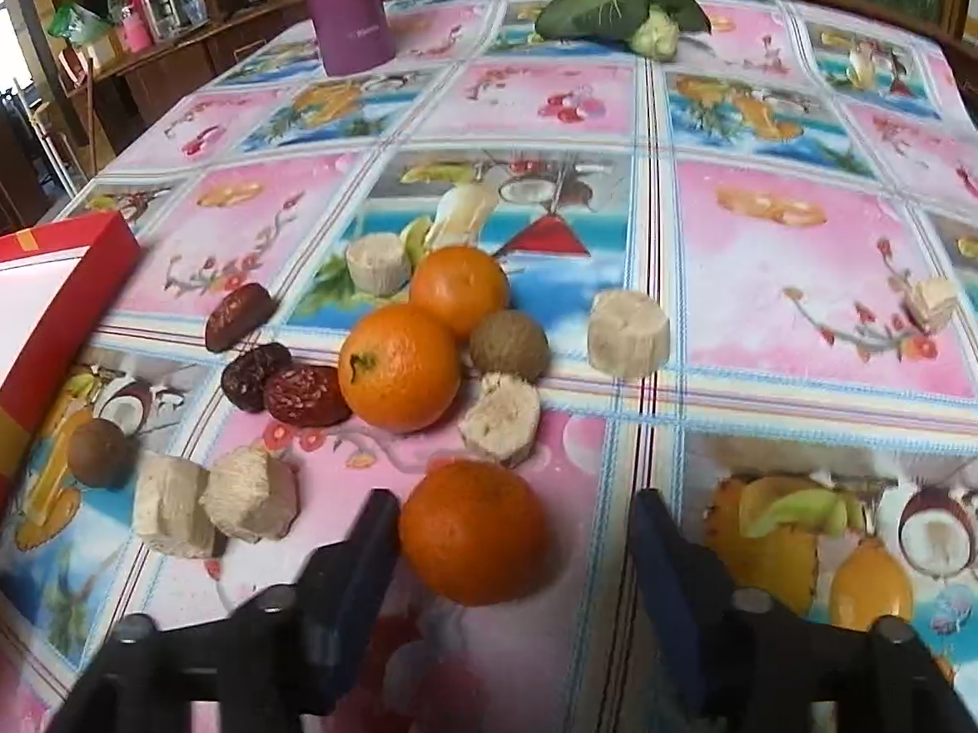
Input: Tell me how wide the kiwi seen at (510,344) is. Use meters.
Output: 0.022
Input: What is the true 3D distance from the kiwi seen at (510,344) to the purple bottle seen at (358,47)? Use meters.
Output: 0.359
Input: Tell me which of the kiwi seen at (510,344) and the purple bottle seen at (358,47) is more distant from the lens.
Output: purple bottle
